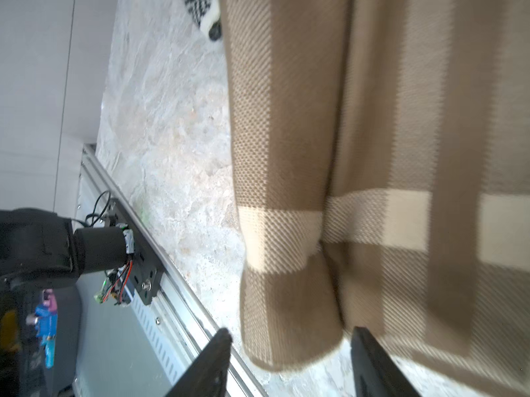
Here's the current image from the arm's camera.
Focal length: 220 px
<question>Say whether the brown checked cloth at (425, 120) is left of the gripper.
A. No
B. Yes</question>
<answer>A</answer>
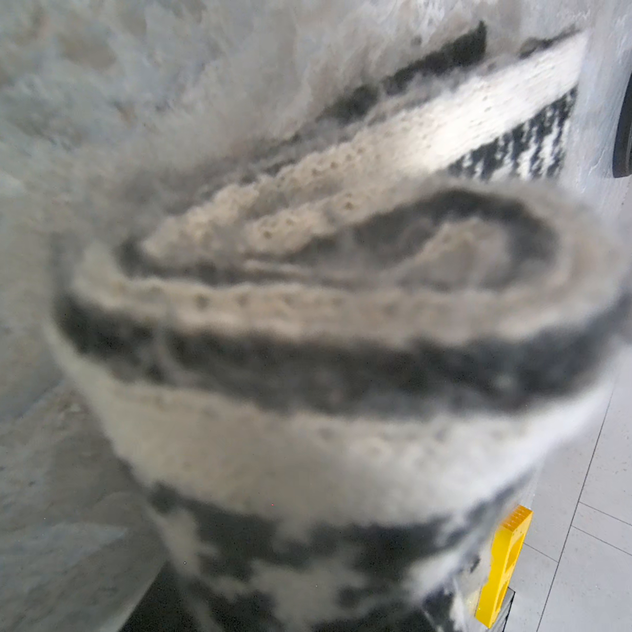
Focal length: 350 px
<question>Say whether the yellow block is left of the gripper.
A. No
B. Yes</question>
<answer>A</answer>
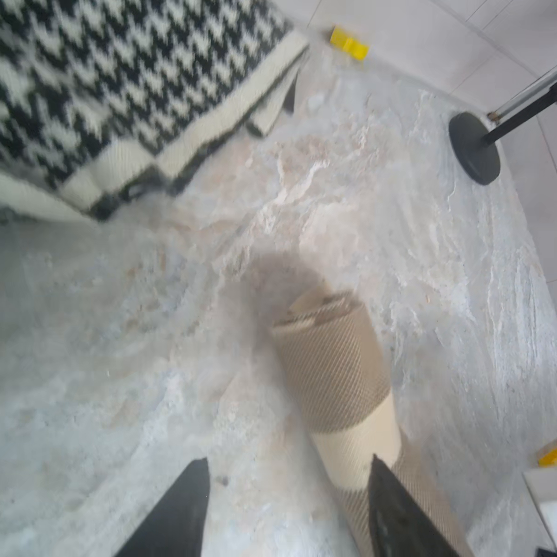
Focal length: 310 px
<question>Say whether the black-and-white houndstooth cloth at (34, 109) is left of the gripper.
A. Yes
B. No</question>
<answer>A</answer>
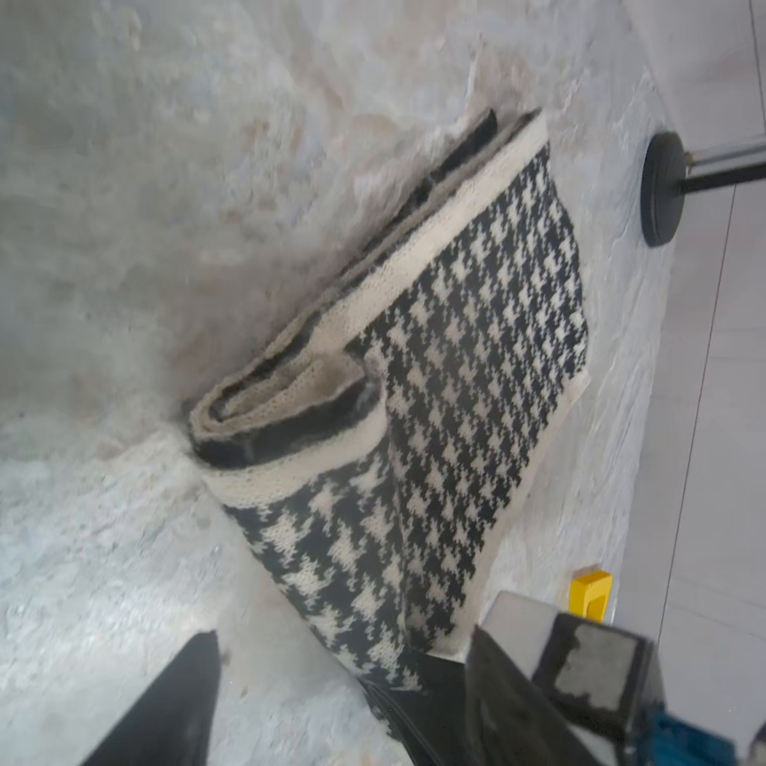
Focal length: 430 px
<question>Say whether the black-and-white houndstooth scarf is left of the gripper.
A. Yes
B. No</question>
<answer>B</answer>
